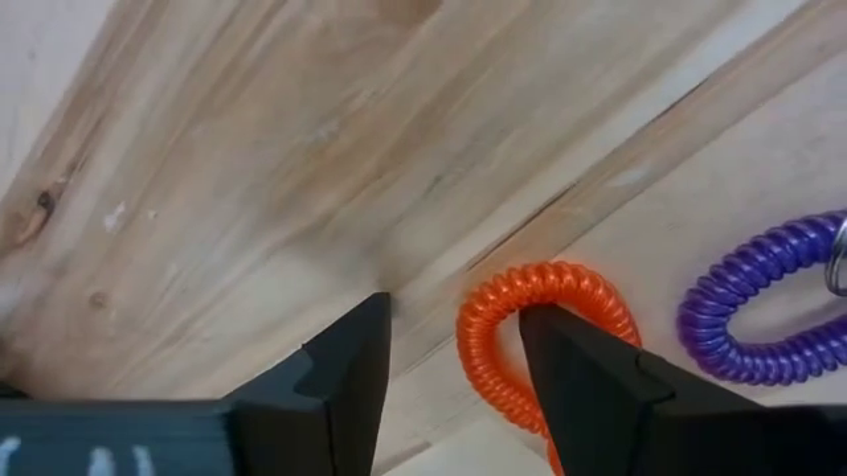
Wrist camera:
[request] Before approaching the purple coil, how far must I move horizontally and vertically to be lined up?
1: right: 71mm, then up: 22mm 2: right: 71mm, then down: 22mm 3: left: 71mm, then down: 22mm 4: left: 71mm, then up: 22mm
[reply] 1
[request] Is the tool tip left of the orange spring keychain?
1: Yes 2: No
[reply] 1
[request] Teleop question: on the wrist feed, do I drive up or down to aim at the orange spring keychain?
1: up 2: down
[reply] 1
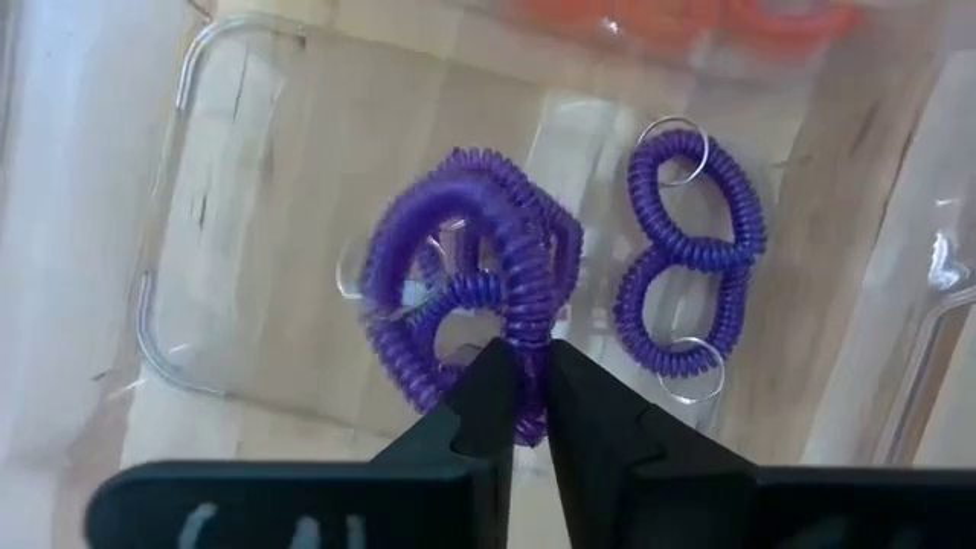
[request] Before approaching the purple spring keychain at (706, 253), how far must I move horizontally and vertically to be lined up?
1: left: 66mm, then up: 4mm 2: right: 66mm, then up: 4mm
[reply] 2
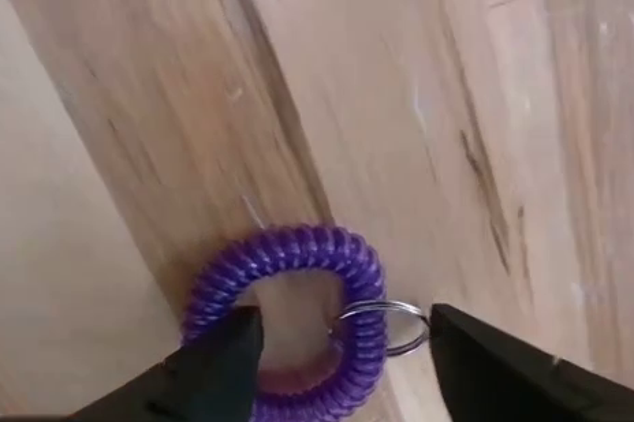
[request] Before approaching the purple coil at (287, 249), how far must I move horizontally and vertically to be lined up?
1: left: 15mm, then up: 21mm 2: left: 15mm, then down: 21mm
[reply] 1
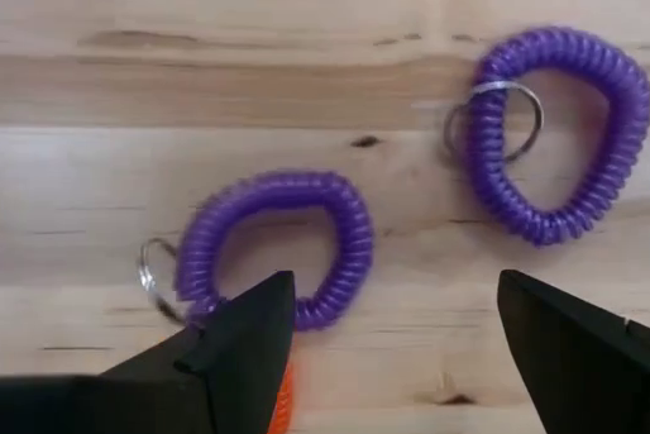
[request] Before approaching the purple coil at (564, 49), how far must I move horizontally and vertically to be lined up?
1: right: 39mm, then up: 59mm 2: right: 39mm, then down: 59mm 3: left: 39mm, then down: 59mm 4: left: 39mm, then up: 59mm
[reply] 1
